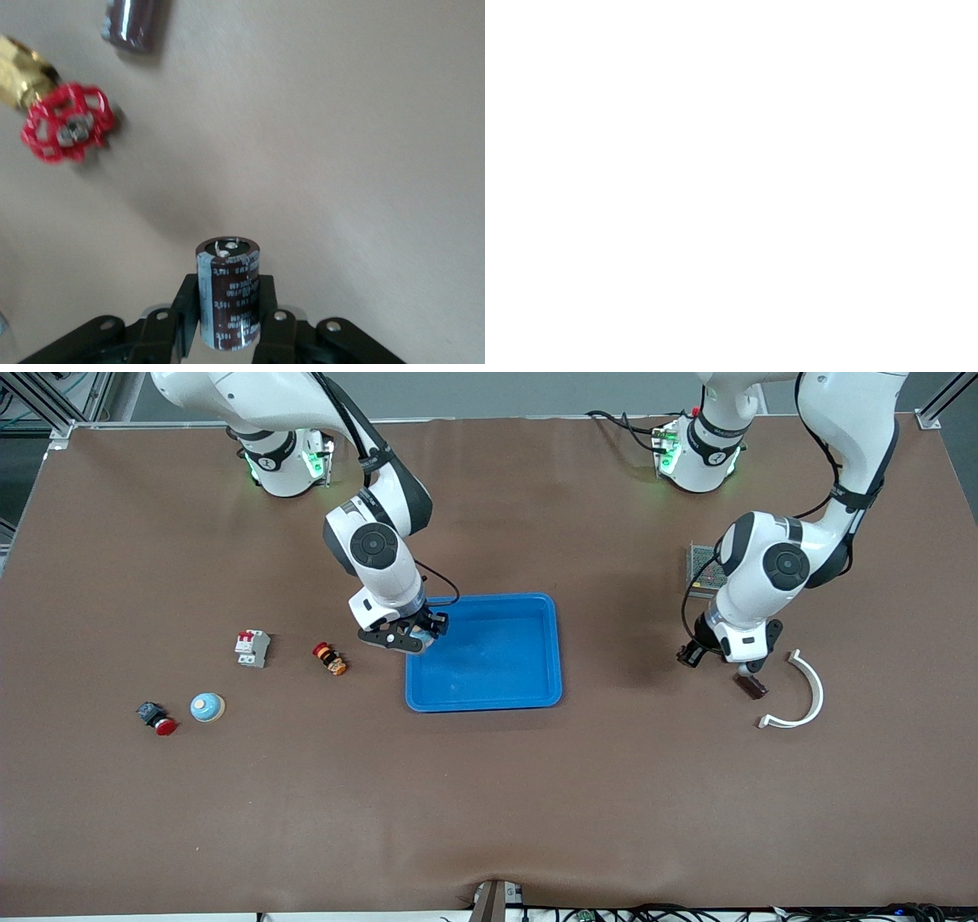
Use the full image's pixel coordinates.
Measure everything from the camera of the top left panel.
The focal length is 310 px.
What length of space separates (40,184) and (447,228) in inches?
11.39

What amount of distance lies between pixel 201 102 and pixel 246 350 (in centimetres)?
18.8

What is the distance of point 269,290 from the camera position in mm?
142

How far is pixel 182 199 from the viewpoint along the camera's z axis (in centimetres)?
21.2

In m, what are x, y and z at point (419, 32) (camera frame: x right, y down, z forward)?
(0.115, -0.097, 0.196)

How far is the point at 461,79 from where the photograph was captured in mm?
201

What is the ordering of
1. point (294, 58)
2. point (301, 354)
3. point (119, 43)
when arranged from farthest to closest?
point (294, 58)
point (119, 43)
point (301, 354)

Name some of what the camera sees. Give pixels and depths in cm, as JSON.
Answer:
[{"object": "red-handled valve", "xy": [68, 122], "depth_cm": 16.5}, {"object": "dark-brown electrolytic capacitor", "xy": [228, 291], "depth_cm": 13.2}]

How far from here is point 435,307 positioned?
0.748 ft

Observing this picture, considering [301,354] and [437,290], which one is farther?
[437,290]

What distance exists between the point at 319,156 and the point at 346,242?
0.066 metres

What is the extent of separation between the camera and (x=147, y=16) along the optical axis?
17.3 cm

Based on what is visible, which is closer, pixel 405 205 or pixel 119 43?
pixel 119 43

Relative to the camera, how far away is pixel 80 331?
106 millimetres

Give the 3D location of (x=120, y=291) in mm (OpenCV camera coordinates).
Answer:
(-90, 80, 222)

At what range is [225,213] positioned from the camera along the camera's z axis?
0.214 m

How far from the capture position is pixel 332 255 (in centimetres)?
22.0

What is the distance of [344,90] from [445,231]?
0.420 ft
